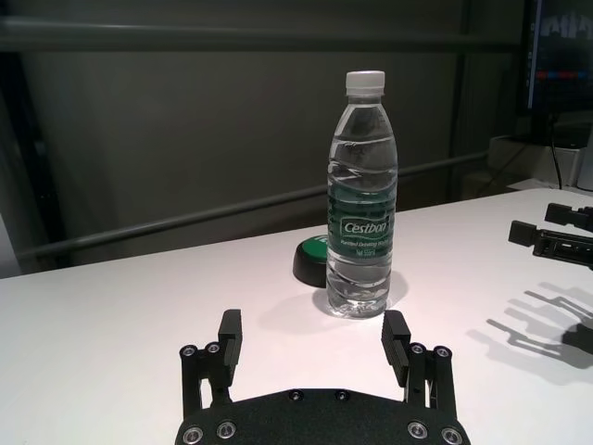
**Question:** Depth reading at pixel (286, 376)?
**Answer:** 285 millimetres

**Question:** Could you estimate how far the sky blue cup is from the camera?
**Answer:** I don't see a sky blue cup.

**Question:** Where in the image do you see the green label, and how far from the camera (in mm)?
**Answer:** (363, 223), 311 millimetres

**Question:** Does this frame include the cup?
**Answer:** no

